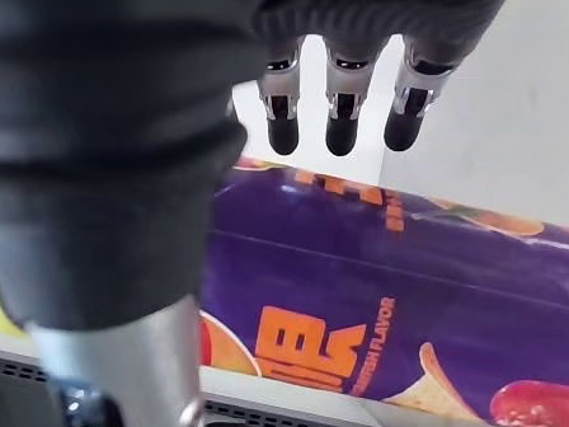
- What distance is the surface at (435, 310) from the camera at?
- about 0.099 meters
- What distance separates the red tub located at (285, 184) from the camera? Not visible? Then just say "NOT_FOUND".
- NOT_FOUND
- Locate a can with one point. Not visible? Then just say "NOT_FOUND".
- (461, 313)
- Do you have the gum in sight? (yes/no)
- no
